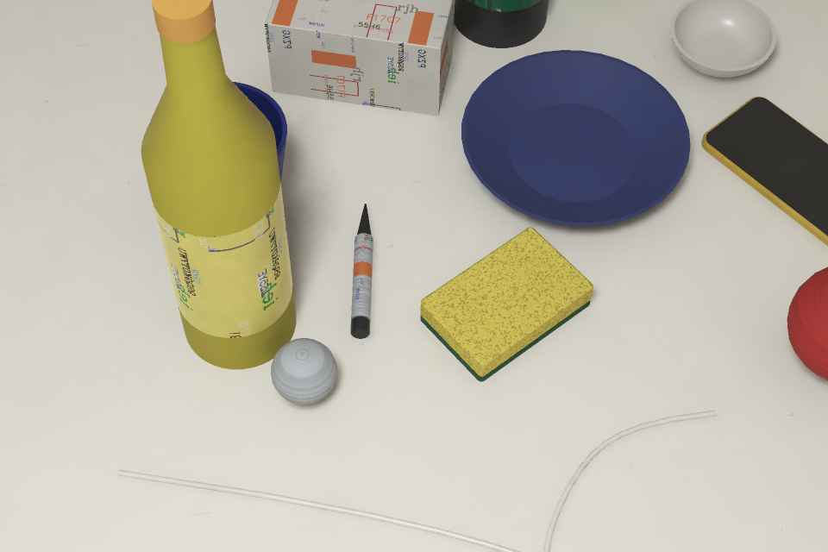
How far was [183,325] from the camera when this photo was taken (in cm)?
91.5

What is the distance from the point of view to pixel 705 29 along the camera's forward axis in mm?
1085

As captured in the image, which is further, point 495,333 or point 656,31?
point 656,31

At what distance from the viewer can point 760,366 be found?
91.9 centimetres

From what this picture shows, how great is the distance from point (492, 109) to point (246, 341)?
272 millimetres

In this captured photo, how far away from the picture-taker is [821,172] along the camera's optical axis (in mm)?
1002

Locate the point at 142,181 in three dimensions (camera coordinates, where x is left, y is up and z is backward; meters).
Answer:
(0.197, 0.069, -1.003)

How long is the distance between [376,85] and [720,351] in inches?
12.50

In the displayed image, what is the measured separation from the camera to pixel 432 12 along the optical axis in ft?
3.275

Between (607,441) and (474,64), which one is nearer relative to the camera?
(607,441)

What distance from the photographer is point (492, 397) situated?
2.967 ft

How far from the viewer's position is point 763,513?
33.83 inches

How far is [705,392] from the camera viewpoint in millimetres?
907

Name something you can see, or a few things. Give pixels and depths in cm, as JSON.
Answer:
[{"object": "box", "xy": [362, 51], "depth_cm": 99.6}, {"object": "plate", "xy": [575, 138], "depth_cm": 102.3}]

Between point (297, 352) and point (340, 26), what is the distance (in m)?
0.257

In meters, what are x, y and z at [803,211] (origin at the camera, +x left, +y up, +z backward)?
(-0.277, 0.046, -0.981)

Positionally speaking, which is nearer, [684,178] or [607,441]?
[607,441]

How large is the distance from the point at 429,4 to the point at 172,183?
0.318 m
